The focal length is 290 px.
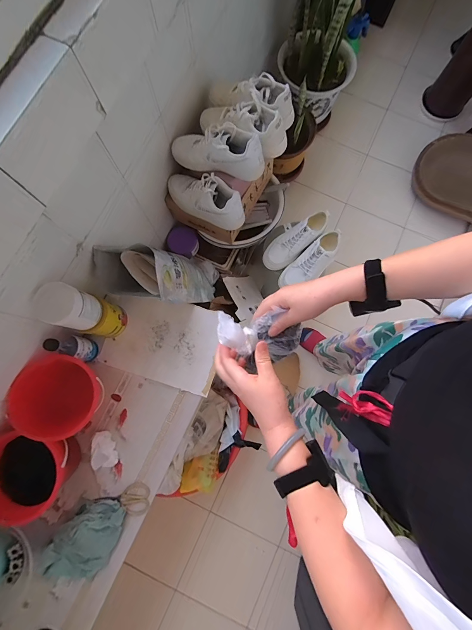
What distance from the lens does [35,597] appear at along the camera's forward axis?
702 mm

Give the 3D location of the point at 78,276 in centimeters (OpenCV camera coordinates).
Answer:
(-39.5, -9.6, 71.5)

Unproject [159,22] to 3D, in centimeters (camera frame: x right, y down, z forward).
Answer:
(-19.9, -75.9, 74.1)

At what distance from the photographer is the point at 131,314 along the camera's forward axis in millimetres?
849

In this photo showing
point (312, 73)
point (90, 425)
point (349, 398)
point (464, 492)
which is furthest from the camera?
point (312, 73)

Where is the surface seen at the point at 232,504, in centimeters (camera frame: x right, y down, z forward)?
(-1.5, 75.0, 113.4)

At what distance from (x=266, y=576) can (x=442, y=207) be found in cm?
177.5

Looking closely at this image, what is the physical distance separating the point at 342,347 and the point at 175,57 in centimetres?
91.9

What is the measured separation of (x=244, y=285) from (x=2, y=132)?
35.63 inches

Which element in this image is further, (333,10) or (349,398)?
(333,10)

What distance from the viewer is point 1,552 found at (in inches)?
25.54

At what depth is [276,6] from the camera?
1.053 m

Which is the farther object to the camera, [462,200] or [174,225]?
[462,200]

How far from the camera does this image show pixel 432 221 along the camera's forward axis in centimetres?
140.5

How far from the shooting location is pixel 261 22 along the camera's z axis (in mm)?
1076

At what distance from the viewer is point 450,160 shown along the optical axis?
4.645 feet

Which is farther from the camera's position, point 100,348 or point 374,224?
point 374,224

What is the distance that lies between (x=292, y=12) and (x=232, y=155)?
86.2 cm

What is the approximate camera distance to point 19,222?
440mm

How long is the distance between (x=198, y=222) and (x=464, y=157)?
55.52 inches

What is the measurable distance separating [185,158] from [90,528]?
102.3cm

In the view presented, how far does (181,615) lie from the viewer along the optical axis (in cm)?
116.1

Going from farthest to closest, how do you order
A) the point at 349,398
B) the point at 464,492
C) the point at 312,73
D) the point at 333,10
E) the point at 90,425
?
the point at 312,73 > the point at 333,10 > the point at 90,425 > the point at 349,398 > the point at 464,492
